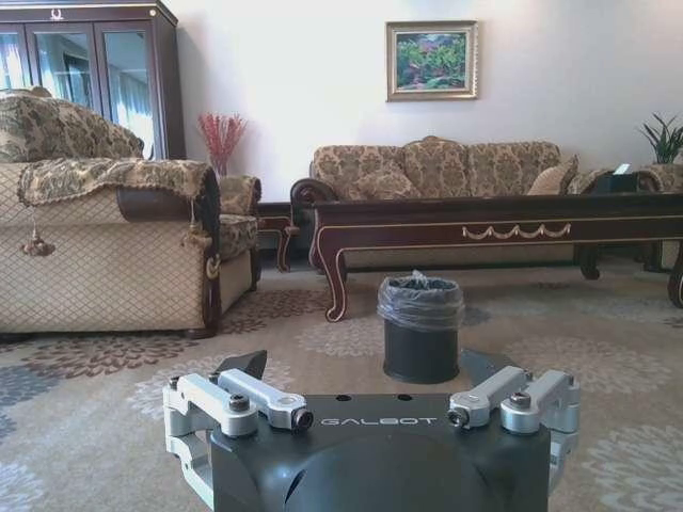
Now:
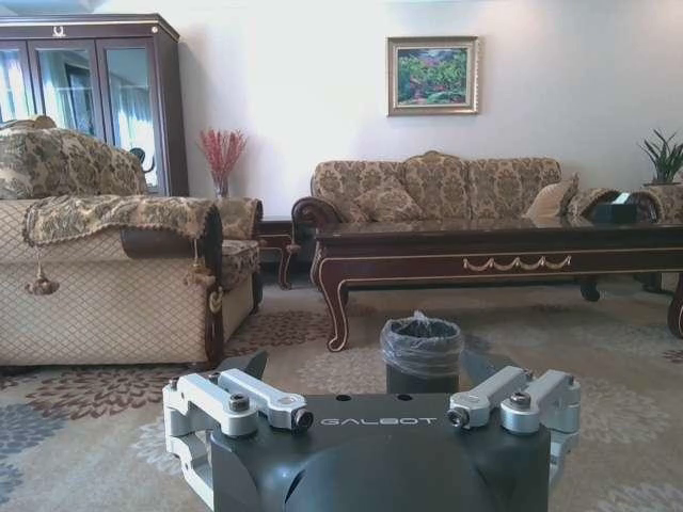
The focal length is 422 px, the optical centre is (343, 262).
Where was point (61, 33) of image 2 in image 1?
[59, 16]
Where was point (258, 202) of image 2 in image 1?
[257, 180]
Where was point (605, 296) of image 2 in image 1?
[605, 274]
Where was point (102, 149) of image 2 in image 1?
[99, 122]
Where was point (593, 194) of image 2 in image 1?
[593, 175]
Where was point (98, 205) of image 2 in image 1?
[94, 166]
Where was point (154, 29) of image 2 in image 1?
[152, 12]
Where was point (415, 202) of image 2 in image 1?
[414, 185]
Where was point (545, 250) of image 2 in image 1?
[545, 218]
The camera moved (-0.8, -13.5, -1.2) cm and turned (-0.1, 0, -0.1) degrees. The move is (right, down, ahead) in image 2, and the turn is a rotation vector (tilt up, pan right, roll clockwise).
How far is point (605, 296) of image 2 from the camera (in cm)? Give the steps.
In image 1: (605, 274)
Lens distortion: small
Corrected for the turn = (605, 274) rotated by (0.1, 0, 0.1) degrees = (605, 274)
Parallax in y = 274 - 296 = -22 px
Pixels from centre = 274 - 262 = 12 px
Depth = (focal length * move down - pixels from centre * move ahead) / parallax = (422 * (-13.5) - 12 * (-1.2)) / (-22) = (-5697 - (-14.4)) / (-22) = -5682.6 / (-22) = 258.3 cm
